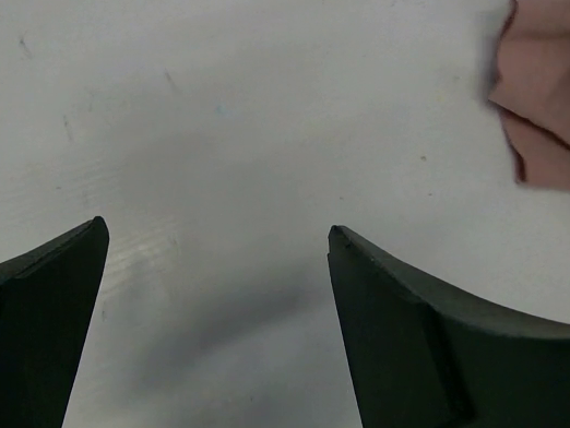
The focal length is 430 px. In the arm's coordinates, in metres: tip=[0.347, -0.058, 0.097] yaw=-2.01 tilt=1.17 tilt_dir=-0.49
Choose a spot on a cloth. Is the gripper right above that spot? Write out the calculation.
Cloth: pixel (538, 90)
Going straight down, the gripper lands at: (204, 260)
Error right in the picture ≈ 0.204 m
Error up in the picture ≈ 0.107 m
Picture right, in the arm's axes = (cos(yaw), sin(yaw)) = (cos(-2.01), sin(-2.01)) = (-0.425, -0.905)
Picture up, in the arm's axes = (-sin(yaw), cos(yaw)) = (0.905, -0.425)
Move = error right * picture right + error up * picture up = 0.204 * (-0.425, -0.905) + 0.107 * (0.905, -0.425) = (0.010, -0.230) m
Target = tip + move = (0.347, -0.058) + (0.010, -0.230) = (0.357, -0.288) m
Distance to move = sqrt(0.010^2 + (-0.230)^2) = 0.230 m
Lined up (within 0.02 m)? 0.230 >= 0.02, so no
